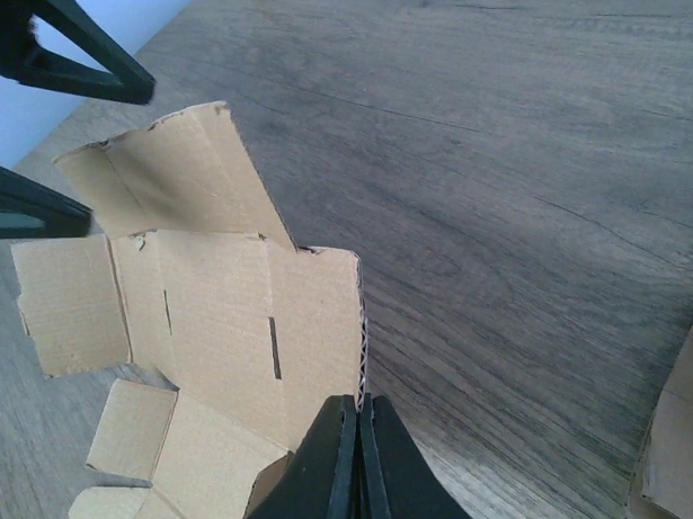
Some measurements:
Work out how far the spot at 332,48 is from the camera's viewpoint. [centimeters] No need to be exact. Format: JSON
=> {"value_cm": 44}
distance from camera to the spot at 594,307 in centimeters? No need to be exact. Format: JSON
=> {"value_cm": 23}
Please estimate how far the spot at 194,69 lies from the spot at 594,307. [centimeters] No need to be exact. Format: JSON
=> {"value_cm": 50}
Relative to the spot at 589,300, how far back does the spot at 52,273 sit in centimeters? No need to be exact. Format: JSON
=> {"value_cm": 4}
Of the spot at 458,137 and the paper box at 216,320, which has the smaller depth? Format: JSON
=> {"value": "paper box at 216,320"}
